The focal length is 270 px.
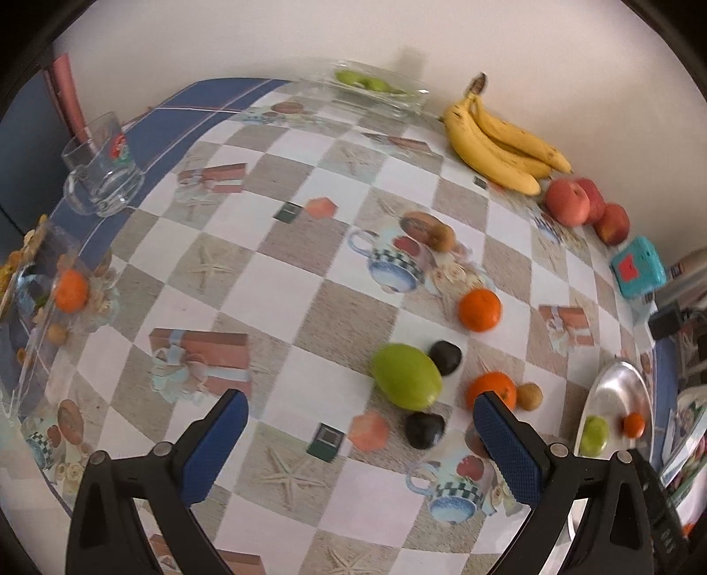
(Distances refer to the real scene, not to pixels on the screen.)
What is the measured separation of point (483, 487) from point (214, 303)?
0.27 m

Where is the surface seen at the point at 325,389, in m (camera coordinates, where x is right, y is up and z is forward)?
(-0.023, -0.055, 0.187)

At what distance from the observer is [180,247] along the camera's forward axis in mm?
212

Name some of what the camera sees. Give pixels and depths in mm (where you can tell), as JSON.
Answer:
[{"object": "glass mug", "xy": [102, 173]}, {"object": "green mango", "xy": [407, 376], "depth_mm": 166}, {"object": "orange", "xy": [71, 290]}, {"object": "bowl", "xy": [619, 394]}, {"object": "small brown fruit", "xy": [530, 396], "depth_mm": 185}]

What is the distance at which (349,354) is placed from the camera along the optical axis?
19.9cm

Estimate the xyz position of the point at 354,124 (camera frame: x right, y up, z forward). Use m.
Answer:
(-0.005, 0.260, 0.315)

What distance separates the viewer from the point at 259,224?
9.11 inches

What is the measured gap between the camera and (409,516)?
157mm

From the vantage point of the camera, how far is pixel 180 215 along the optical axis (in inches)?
8.85

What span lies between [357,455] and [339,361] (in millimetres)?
70

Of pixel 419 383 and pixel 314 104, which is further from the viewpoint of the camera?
pixel 314 104

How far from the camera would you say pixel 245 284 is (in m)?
0.21

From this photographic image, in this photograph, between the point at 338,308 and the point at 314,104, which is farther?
the point at 314,104

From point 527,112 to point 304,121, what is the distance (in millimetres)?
360

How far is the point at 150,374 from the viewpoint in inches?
6.58

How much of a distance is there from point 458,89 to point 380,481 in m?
0.53

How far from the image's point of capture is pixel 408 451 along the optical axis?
0.18 meters

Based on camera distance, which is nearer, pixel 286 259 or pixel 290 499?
pixel 290 499
